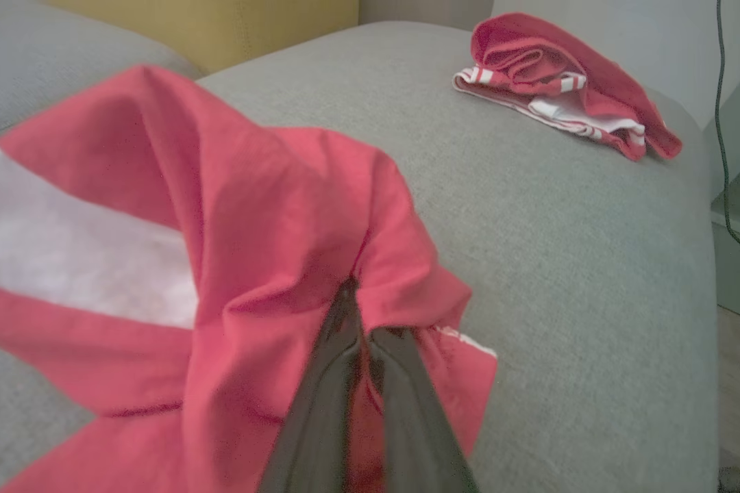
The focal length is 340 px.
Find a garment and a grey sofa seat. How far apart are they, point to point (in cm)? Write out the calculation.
Garment: at (541, 74), depth ≈ 27.9 cm
Grey sofa seat: at (569, 226), depth ≈ 21.0 cm
Difference in the image plane ≈ 13.9 cm
Depth difference = 27.9 - 21.0 = 6.9 cm
Total distance = sqrt(difference in the image plane^2 + depth difference^2) = sqrt(13.9^2 + 6.9^2) = 15.5 cm
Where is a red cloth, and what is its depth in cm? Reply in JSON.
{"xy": [523, 48], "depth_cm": 27.7}
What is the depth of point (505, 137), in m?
0.27
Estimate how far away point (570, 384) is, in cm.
14.9
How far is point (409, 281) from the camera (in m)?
0.09
